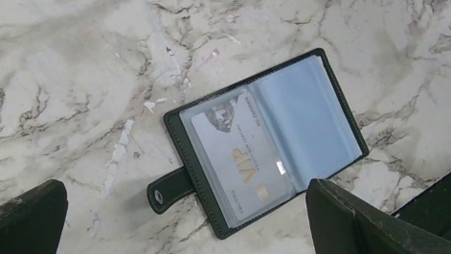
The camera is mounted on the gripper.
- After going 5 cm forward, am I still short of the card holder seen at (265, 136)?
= Yes
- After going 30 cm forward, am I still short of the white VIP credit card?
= No
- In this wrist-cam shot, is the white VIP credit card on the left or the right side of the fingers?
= right
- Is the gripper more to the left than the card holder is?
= Yes
